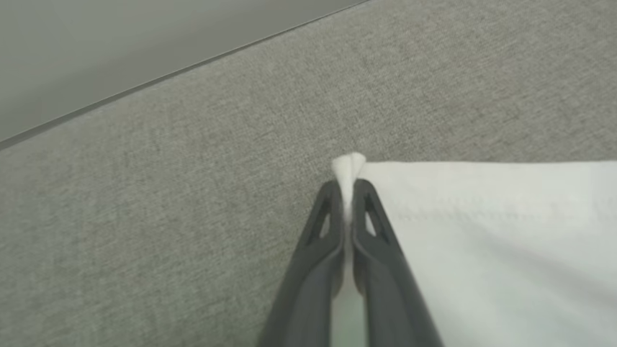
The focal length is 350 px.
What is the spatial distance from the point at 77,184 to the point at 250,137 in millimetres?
64

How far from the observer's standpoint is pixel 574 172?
102 mm

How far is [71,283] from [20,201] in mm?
42

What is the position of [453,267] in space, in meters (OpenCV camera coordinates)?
(0.043, 0.028, 0.101)

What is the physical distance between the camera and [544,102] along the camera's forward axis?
0.112m

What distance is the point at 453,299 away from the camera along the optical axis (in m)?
0.097

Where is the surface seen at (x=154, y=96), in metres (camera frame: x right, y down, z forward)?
(-0.060, -0.030, 0.149)

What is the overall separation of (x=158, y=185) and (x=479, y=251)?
108mm

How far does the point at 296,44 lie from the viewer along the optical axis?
0.146m

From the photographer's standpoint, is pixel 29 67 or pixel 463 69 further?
pixel 29 67

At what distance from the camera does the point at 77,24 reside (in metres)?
0.395

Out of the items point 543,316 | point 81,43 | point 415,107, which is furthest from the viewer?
point 81,43

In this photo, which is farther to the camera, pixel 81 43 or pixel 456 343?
pixel 81 43

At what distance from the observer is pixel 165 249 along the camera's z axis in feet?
0.388

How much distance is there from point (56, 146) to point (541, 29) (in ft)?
0.636

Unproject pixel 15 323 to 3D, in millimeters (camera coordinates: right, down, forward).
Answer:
(-91, 47, 119)

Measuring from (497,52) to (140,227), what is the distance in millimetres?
141

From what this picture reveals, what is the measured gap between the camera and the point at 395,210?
0.358 ft

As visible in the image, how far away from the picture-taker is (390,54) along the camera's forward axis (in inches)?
5.26

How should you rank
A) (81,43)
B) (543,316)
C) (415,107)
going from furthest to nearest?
(81,43) → (415,107) → (543,316)

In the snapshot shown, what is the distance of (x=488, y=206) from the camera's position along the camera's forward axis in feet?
0.341

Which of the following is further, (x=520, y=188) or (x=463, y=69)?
(x=463, y=69)

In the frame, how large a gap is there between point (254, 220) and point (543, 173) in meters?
0.094
